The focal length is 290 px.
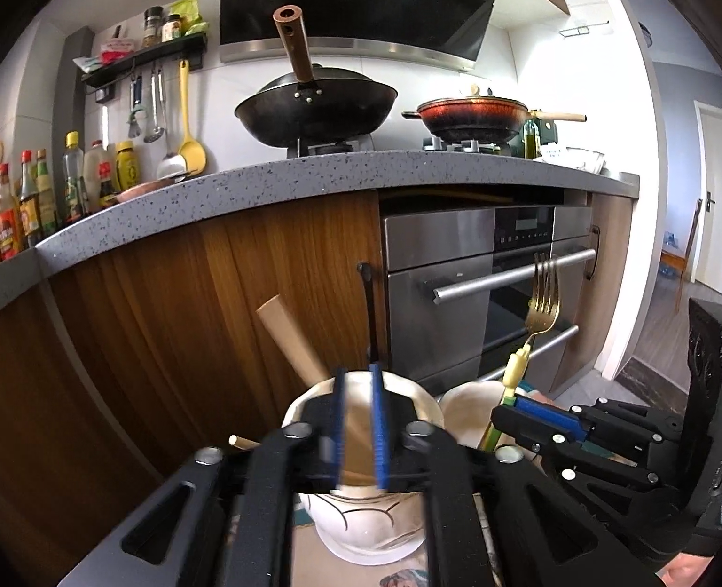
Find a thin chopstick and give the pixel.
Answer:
(245, 442)

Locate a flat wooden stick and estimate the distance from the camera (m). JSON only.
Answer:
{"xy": [292, 338], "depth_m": 0.139}

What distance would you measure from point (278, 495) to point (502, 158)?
0.457 metres

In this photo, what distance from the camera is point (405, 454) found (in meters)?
0.069

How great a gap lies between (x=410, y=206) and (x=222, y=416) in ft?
1.367

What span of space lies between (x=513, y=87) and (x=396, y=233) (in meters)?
1.254

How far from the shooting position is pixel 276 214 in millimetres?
310

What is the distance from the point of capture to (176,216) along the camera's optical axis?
0.244 m

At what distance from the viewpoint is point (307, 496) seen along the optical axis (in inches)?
5.00

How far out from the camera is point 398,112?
85.5 centimetres

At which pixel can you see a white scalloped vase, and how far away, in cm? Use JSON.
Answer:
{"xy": [360, 528], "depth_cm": 11.4}

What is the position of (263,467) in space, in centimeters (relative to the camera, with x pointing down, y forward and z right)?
(4.2, 5.9, -2.4)

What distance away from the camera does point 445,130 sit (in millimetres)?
668

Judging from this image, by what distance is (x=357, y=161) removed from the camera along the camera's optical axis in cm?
29.5

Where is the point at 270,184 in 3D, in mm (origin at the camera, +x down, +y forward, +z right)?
(-112, 270, -92)

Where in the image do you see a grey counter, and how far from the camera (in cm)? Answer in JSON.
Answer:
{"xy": [313, 176], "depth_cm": 28.4}

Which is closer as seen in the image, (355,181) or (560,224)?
(355,181)

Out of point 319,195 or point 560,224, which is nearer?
point 319,195

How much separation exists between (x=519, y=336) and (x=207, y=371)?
615 mm

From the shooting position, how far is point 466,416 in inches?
7.40

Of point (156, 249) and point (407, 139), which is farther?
point (407, 139)
